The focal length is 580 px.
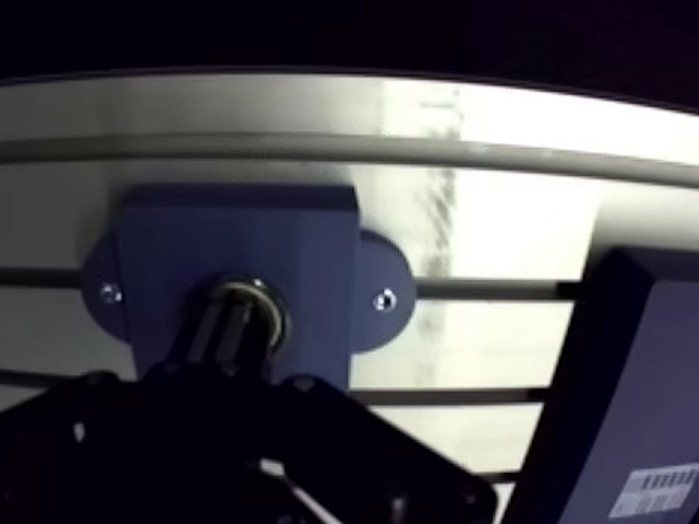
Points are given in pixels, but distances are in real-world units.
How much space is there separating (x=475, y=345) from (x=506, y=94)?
9.5 centimetres

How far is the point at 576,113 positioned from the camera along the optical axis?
0.181 m

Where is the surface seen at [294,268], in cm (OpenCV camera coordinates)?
(-1.7, 0.2, 17.4)

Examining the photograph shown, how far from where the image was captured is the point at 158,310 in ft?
0.585

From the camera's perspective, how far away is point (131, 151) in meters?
0.185

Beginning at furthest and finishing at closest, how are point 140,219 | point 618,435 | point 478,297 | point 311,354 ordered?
point 618,435 → point 478,297 → point 311,354 → point 140,219

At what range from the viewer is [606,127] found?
0.183 m

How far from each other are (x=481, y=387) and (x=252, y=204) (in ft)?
0.395

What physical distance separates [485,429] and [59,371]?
0.183 m

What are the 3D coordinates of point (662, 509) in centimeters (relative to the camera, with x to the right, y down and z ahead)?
(17.5, 13.7, 26.5)

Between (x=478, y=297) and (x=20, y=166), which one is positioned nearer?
(x=20, y=166)

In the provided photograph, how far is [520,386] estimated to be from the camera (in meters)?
0.227

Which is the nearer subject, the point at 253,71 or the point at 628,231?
the point at 253,71

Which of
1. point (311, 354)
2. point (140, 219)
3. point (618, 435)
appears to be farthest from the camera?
point (618, 435)

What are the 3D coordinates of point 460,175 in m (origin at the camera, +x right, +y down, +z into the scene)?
(0.037, -0.029, 0.189)

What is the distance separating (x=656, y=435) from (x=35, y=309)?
0.921 ft

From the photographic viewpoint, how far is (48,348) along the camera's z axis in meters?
0.211

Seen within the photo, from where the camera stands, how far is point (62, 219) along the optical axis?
7.40 inches

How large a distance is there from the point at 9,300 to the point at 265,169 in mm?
118

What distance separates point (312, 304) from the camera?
0.588ft

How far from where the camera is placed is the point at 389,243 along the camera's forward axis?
0.193 m

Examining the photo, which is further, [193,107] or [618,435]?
[618,435]
